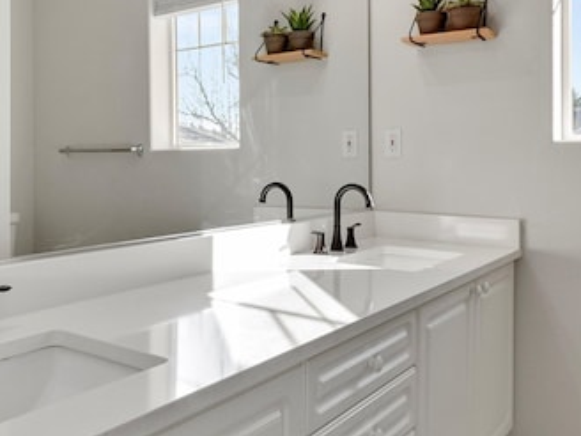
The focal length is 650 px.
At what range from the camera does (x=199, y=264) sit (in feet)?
6.17

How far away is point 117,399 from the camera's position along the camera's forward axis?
36.3 inches

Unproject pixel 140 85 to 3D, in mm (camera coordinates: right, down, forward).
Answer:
(-398, -351, 1683)

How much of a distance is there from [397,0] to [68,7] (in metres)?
1.60

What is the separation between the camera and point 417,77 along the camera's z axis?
2.66m

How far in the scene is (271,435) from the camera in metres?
1.20

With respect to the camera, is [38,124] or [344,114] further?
[344,114]

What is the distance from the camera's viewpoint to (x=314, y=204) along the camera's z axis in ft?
8.13

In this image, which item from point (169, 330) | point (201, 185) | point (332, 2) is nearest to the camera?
point (169, 330)

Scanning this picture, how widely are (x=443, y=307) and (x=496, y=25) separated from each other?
3.84 ft

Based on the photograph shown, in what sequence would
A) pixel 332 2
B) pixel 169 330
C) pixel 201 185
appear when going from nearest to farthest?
pixel 169 330 → pixel 201 185 → pixel 332 2

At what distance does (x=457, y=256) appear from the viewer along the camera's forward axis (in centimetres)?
234

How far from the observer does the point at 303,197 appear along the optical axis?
2.42 m

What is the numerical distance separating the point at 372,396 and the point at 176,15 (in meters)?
1.14

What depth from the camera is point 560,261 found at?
2.48 m

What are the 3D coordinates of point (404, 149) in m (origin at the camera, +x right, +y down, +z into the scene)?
(0.46, -0.28, 2.72)

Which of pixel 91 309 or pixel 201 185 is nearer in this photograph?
pixel 91 309

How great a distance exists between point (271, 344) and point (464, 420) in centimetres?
114

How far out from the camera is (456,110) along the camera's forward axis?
2.59 m

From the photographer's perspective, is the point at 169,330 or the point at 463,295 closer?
the point at 169,330

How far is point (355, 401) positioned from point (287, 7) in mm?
1404

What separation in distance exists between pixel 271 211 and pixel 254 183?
131mm

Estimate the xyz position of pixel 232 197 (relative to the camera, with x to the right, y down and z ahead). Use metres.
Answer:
(-0.19, -0.07, 2.09)
